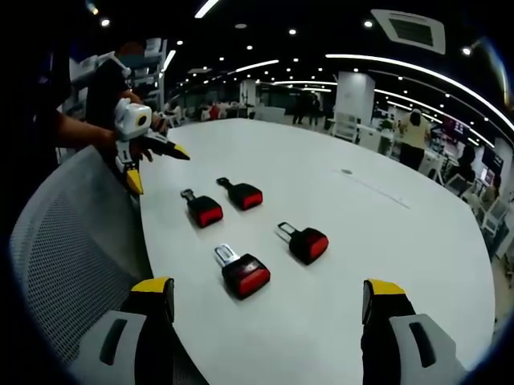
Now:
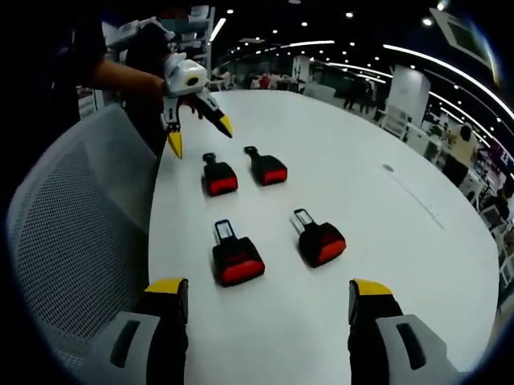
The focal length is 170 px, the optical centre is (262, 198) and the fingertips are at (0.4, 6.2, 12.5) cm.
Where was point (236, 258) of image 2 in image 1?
[244, 272]
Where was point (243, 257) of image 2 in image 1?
[251, 270]
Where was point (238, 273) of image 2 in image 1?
[251, 284]
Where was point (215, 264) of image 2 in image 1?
[226, 282]
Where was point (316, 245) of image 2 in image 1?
[305, 246]
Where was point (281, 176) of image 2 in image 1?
[257, 199]
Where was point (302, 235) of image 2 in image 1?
[290, 242]
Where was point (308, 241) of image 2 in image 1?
[297, 244]
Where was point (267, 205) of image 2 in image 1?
[251, 226]
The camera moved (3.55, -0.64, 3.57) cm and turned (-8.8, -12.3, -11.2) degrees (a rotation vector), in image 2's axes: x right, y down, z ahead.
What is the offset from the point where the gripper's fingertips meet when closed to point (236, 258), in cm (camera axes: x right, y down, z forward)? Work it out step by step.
Match in image 1: (244, 272)
Lens distortion: small
Without the rotation = (244, 272) rotated by (8.8, 12.3, 11.2) degrees = (270, 241)
Parallax in x = 270 − 236 = 34 px
Pixels from centre = 270 − 262 = 8 px
Depth = (focal length × move right − pixels from centre × move ahead) / parallax = (170 × 3.55 − 8 × 3.57) / 34 = (603.5 − 28.56) / 34 = 574.94 / 34 = 16.9 cm
Right of the camera ≈ -2.7 cm
Down from the camera ≈ 6.3 cm
Offset = (right, down, depth) − fingertips = (-2.7, 6.3, 16.9) − (0.4, 6.2, 12.5) = (-3.1, 0.1, 4.4) cm
Between the fingers? no
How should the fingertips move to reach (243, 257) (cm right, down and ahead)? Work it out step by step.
Match in image 1: (251, 270)
Lens distortion: small
Without the rotation = (251, 270) rotated by (8.8, 12.3, 11.2) degrees = (276, 241)
Parallax in x = 276 − 243 = 33 px
Pixels from centre = 276 − 262 = 14 px
Depth = (focal length × move right − pixels from centre × move ahead) / parallax = (170 × 3.55 − 14 × 3.57) / 33 = (603.5 − 49.98) / 33 = 553.52 / 33 = 16.8 cm
Right of the camera ≈ -1.9 cm
Down from the camera ≈ 6.2 cm
Offset = (right, down, depth) − fingertips = (-1.9, 6.2, 16.8) − (0.4, 6.2, 12.5) = (-2.3, 0.0, 4.3) cm
Between the fingers? no
